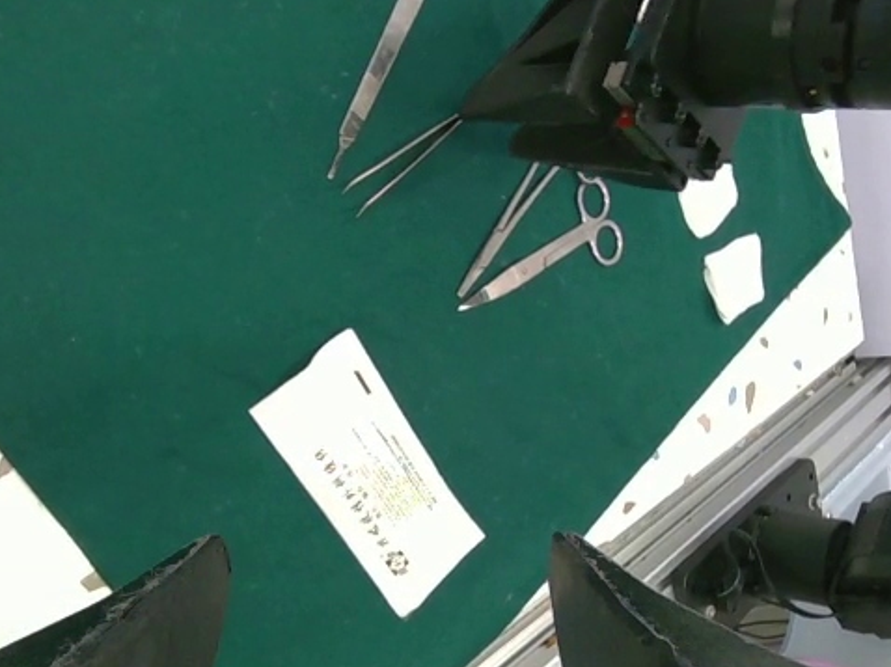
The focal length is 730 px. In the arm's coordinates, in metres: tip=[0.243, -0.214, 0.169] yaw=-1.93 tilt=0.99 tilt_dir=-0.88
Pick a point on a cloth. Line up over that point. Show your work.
Cloth: pixel (75, 187)
Spot straight below the gripper: (153, 475)
Error right in the picture ≈ -0.027 m
Error up in the picture ≈ 0.103 m
Picture right, in the arm's axes = (cos(yaw), sin(yaw)) = (cos(-1.93), sin(-1.93)) = (-0.352, -0.936)
Picture up, in the arm's axes = (-sin(yaw), cos(yaw)) = (0.936, -0.352)
Move = error right * picture right + error up * picture up = -0.027 * (-0.352, -0.936) + 0.103 * (0.936, -0.352) = (0.106, -0.011) m
Goal = tip + move = (0.243, -0.214) + (0.106, -0.011) = (0.349, -0.225) m
Length of the move = sqrt(0.106^2 + (-0.011)^2) = 0.107 m
Lined up before moving (within 0.02 m)? 0.107 >= 0.02, so no
